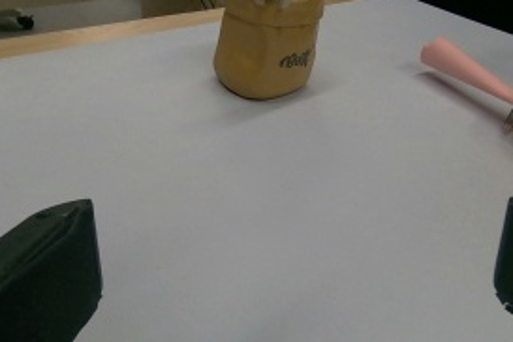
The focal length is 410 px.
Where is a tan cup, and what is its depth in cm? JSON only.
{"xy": [264, 62], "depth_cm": 30.8}
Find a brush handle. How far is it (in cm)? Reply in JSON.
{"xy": [442, 55], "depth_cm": 38.2}
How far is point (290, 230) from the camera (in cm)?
22.2
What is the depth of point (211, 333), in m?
0.170
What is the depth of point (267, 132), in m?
0.295
